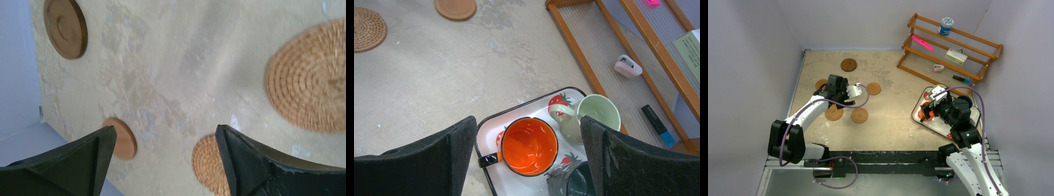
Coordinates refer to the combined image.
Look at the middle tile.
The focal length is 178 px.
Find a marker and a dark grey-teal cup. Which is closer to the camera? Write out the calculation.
Marker: at (656, 124), depth ≈ 41.7 cm
Dark grey-teal cup: at (576, 181), depth ≈ 34.8 cm
Comparison: 34.8 < 41.7
Closer to the camera: dark grey-teal cup
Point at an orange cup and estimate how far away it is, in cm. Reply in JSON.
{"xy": [530, 146], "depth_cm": 33.7}
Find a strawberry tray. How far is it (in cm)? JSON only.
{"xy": [525, 104], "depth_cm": 36.3}
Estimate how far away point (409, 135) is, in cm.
30.2
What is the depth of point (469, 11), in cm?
41.0
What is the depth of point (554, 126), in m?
0.38
